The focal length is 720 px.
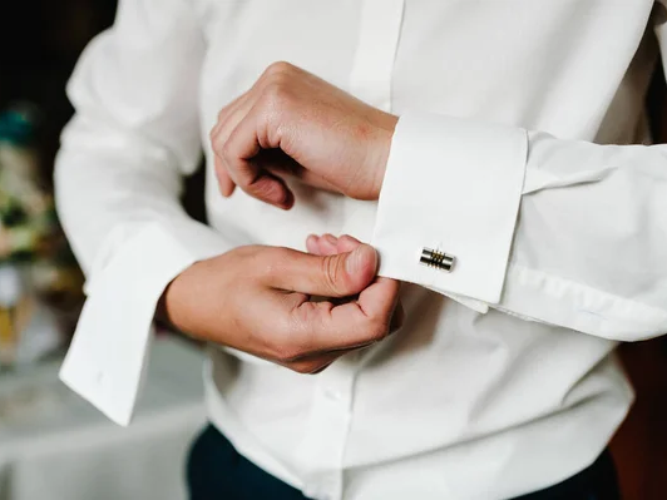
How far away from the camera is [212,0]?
764 mm

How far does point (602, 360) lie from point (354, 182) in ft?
1.02

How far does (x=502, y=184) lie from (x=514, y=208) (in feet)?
0.06

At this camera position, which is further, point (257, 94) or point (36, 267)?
point (36, 267)

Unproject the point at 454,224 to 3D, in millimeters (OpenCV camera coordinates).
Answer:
(86, -18, 519)

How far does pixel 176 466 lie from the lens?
4.40ft

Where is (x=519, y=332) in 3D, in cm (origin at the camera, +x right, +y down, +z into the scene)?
(16, 7, 63)

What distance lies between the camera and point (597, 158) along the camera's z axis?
1.66ft

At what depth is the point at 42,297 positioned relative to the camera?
1660 mm

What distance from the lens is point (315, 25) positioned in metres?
0.69

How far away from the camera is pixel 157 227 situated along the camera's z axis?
28.4 inches

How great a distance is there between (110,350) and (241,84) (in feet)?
1.00

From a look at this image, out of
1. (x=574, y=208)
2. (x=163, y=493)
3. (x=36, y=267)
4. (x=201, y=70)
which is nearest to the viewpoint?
(x=574, y=208)

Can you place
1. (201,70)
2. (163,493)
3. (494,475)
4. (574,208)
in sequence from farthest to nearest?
(163,493), (201,70), (494,475), (574,208)

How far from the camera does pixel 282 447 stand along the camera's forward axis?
71 cm

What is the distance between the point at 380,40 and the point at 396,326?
10.1 inches

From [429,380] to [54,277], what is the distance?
126 centimetres

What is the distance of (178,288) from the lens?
0.68 metres

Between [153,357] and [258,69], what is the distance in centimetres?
111

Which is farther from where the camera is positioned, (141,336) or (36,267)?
(36,267)

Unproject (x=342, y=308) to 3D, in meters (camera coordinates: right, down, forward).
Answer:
(0.01, 0.04, 0.51)

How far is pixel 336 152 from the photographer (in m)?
0.53
